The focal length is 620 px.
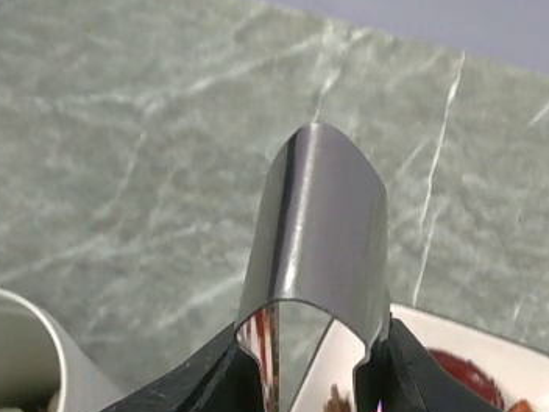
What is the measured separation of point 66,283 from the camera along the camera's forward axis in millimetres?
430

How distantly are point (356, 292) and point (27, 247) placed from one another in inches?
15.03

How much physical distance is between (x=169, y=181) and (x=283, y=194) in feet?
1.142

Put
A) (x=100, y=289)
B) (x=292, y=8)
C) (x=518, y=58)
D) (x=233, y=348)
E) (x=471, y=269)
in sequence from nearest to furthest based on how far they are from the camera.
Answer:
(x=233, y=348), (x=471, y=269), (x=100, y=289), (x=518, y=58), (x=292, y=8)

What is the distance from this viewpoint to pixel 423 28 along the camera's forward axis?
0.521 metres

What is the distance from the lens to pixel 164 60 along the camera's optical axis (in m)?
0.553

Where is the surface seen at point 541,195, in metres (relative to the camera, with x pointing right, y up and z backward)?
(0.189, 0.008, -0.418)

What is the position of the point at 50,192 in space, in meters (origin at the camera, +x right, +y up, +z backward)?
(-0.166, 0.009, -0.480)

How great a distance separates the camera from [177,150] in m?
0.488

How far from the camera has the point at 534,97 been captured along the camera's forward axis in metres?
0.473

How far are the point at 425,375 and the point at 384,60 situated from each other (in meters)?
0.451

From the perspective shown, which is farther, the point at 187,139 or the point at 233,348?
the point at 187,139

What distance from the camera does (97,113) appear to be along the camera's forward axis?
52.4 cm

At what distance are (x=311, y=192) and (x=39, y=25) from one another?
54.7cm

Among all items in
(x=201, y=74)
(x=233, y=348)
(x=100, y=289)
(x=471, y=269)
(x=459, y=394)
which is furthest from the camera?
(x=201, y=74)

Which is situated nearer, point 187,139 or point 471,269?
point 471,269

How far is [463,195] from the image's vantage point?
427mm

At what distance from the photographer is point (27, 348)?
0.932ft

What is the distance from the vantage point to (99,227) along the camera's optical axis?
0.454 metres

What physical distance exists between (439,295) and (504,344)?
0.062 metres

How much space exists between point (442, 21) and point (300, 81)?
0.128 m

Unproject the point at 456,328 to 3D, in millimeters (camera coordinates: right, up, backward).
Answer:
(104, -70, -340)

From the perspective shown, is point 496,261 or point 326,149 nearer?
point 326,149
